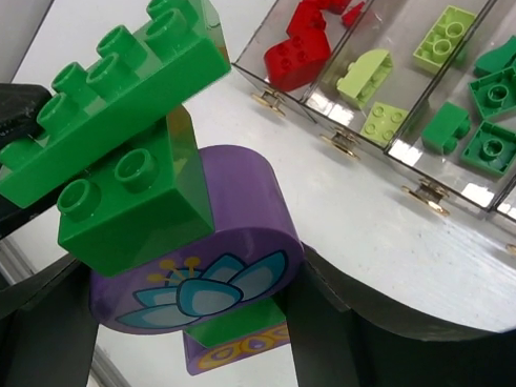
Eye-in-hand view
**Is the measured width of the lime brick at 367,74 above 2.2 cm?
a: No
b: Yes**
b

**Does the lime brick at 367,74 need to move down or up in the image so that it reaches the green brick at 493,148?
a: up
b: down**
b

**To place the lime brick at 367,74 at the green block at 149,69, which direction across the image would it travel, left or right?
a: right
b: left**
b

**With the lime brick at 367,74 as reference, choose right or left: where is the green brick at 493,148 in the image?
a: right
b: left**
a

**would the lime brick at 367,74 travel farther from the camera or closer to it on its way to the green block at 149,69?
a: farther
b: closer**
b

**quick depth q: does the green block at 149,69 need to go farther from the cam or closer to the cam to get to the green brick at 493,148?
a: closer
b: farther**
b

